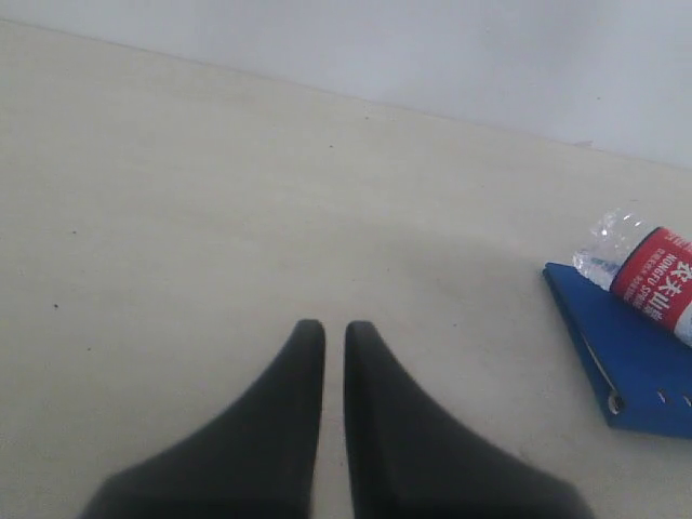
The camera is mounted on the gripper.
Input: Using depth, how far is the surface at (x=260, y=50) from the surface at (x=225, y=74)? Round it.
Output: about 2 inches
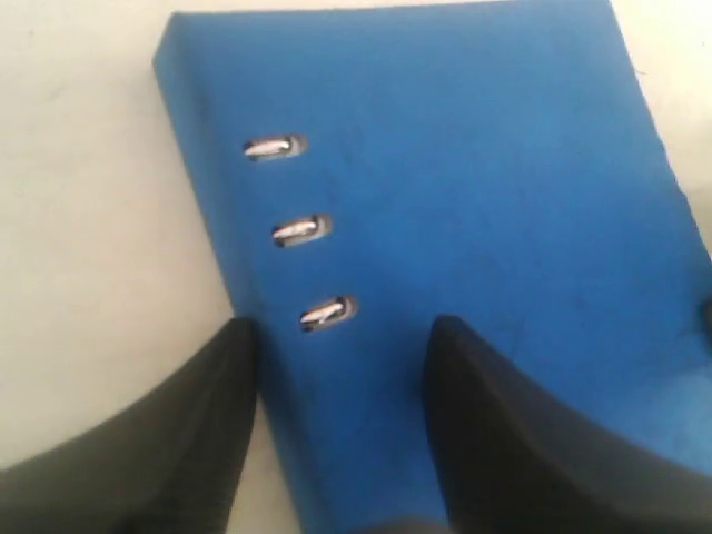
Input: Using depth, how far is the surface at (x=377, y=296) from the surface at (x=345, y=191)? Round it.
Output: about 1 inch
